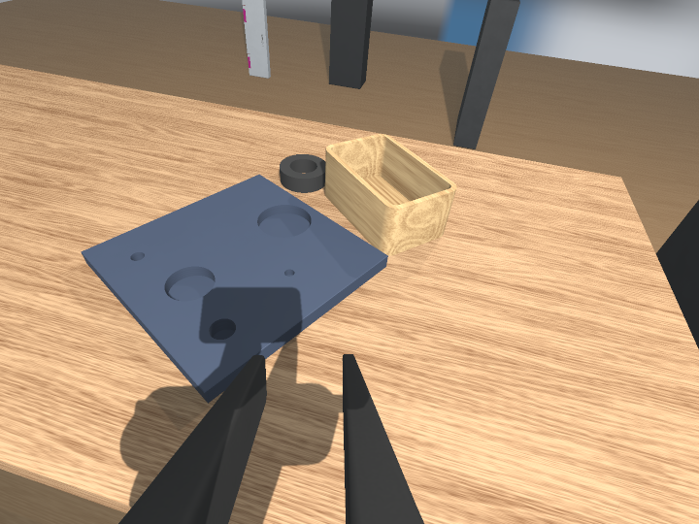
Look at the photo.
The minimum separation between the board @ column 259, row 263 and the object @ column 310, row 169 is 17 mm.
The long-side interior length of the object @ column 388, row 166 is 119 mm.
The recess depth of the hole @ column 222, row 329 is 13 mm.
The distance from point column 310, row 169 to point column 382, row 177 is 88 mm.
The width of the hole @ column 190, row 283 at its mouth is 40 mm.
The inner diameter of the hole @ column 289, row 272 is 9 mm.
